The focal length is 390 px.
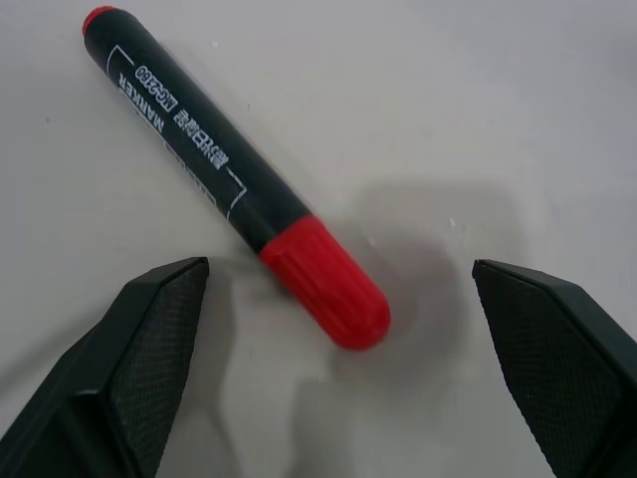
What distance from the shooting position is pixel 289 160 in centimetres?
11.1

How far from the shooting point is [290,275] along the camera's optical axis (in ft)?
0.300

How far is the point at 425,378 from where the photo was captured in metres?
0.099

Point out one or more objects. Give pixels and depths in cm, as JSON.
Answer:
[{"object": "red marker", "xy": [234, 178], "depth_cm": 9.4}]

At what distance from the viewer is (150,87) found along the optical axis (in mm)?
97

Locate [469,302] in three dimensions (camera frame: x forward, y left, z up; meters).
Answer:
(0.107, -0.041, -0.016)

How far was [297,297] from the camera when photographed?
0.304 feet

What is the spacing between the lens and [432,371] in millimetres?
99

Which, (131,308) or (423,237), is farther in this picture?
(423,237)

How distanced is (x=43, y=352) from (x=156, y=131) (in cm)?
5.9

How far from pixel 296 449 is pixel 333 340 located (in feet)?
0.090

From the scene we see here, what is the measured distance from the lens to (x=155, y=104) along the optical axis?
9.7 cm

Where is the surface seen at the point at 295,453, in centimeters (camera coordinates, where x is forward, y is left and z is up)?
(9.2, 0.5, -4.9)

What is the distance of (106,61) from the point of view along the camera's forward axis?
10.0cm

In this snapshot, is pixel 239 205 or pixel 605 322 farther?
pixel 239 205

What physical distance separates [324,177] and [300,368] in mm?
52
